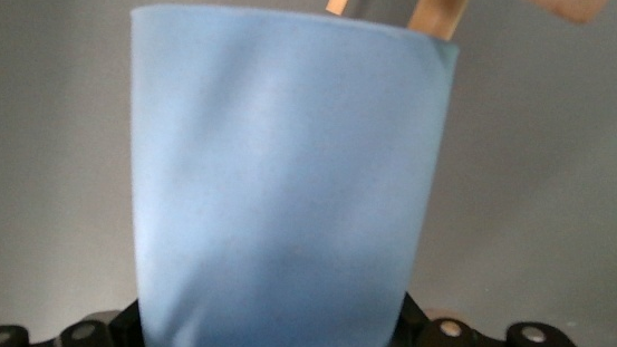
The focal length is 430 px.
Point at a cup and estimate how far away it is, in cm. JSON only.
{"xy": [288, 128], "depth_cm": 7.8}
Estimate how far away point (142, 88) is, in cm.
8.7
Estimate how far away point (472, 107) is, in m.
0.472
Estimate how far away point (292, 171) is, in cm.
8.1
